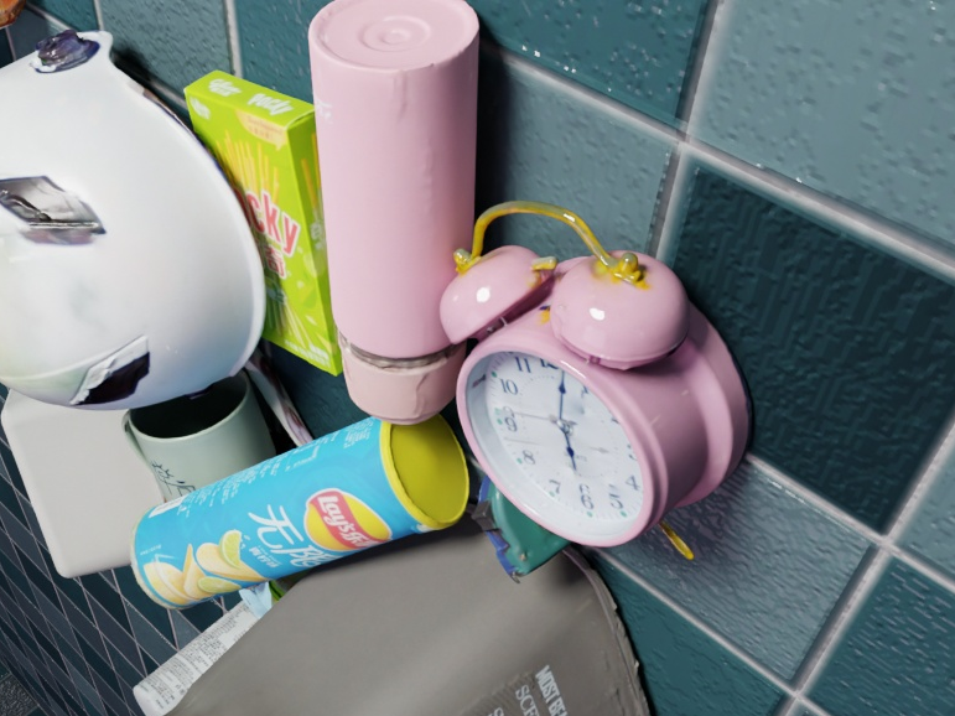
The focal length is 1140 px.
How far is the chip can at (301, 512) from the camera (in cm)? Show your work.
Edge pixels: (132, 559), (465, 457)
Physical span across the view ≈ 20.3 cm
Span in the image = √((465 - 132)² + (559 - 457)²) = 348 px
Distance = focal length · physical span / span in the image = 1140 · 20.3 / 348 = 66.5 cm
